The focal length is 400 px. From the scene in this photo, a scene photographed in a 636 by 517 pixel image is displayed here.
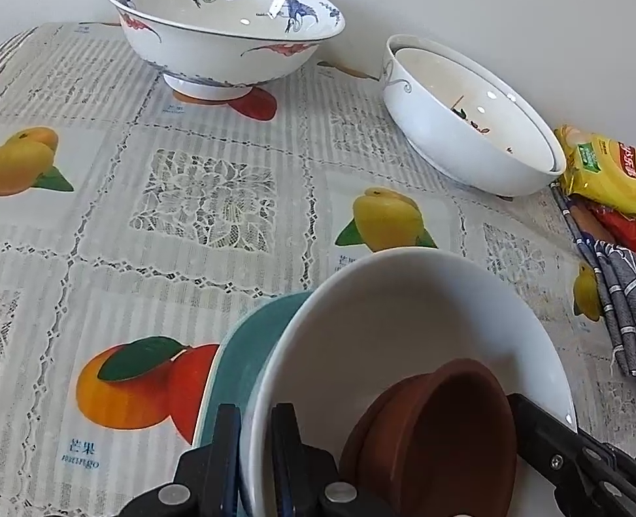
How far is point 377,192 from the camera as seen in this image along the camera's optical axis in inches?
11.09

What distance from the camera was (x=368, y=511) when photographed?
6.7 centimetres

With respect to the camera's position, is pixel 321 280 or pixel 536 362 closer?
pixel 536 362

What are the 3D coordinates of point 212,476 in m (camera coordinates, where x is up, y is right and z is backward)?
(-0.046, -0.021, -0.074)

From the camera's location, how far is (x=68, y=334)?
0.516ft

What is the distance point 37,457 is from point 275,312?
121 millimetres

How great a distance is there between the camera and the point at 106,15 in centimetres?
32.2

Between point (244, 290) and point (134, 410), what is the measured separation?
0.082 m

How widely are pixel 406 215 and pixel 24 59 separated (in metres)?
0.353

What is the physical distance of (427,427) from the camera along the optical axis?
117 millimetres

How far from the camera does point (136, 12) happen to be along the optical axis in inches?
7.56

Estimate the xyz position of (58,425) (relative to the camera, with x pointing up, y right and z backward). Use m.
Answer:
(-0.069, -0.109, -0.134)

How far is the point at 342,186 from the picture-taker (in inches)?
10.79

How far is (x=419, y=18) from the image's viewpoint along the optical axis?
37.3 cm

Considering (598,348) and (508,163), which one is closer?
(508,163)

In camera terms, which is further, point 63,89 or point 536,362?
point 63,89

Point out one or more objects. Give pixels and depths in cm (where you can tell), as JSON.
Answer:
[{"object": "small brown bowl", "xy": [444, 442], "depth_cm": 11.7}, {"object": "yellow snack bag", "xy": [614, 174]}, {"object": "tablecloth", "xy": [196, 200], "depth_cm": 22.6}, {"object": "white bowl", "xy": [399, 331], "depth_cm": 13.0}, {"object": "teal plate", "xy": [242, 344], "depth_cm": 14.8}]
